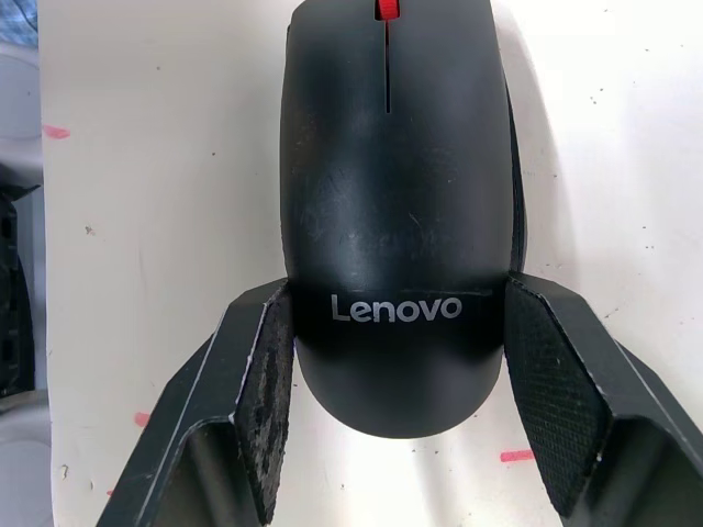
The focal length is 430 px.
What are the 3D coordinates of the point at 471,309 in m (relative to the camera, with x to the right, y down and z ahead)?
(0.024, 0.010, 0.086)

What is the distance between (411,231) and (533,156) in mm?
63

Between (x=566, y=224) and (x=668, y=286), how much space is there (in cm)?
3.2

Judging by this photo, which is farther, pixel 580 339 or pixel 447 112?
pixel 447 112

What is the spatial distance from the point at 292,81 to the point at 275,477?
0.084 meters

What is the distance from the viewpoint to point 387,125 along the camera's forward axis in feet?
0.288

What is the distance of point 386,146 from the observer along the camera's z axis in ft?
0.285

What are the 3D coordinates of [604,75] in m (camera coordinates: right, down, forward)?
(0.074, -0.055, 0.127)

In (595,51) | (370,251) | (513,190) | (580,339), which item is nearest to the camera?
(580,339)

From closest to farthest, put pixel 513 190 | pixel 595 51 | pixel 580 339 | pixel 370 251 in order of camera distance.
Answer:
pixel 580 339 → pixel 370 251 → pixel 513 190 → pixel 595 51

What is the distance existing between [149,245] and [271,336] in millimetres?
77

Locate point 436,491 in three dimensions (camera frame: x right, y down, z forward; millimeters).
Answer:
(24, 65, 122)

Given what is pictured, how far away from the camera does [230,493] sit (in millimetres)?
60

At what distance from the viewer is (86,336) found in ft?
0.437

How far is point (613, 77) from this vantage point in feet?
0.415

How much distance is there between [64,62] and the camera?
0.464 feet

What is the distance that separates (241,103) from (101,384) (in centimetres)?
9.7

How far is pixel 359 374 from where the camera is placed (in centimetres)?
8.8

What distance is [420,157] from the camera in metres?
0.086

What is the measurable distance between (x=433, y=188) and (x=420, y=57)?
2.9cm

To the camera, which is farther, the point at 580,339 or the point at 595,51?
the point at 595,51

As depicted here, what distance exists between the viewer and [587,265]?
0.122 metres

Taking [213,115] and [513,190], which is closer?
[513,190]
